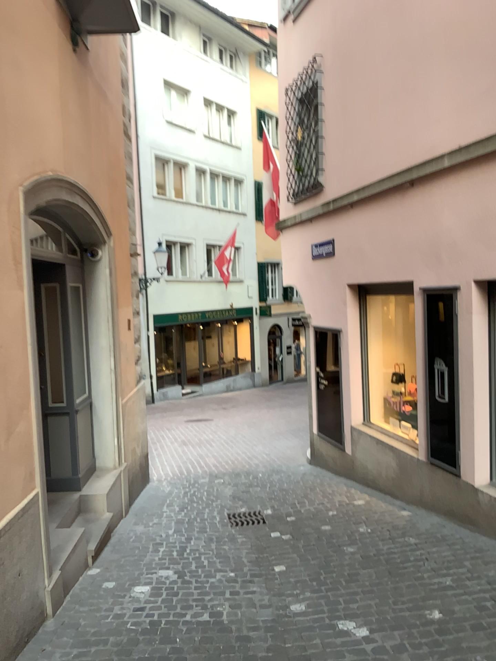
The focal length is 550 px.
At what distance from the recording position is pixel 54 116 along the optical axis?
13.2ft

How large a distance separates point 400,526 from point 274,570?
138cm

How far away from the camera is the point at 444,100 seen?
4676mm

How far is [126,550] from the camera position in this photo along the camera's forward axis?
14.9 ft

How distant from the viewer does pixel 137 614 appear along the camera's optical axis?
11.3 ft

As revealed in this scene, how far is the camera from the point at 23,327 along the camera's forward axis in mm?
3213

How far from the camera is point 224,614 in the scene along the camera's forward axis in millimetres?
3418

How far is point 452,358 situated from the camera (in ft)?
15.7

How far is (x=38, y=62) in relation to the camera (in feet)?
12.2

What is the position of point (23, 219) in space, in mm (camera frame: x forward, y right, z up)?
(3201, -1306, 631)

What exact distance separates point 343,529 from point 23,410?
3035mm

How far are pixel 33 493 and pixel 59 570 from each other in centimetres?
85

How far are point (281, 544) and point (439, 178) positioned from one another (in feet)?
11.1

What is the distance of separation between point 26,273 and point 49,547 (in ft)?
5.89

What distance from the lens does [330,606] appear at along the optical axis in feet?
11.4

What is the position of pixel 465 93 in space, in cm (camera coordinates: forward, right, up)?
(448, 175, 191)

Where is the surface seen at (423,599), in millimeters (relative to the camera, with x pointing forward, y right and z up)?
(3467, 1094, -1695)
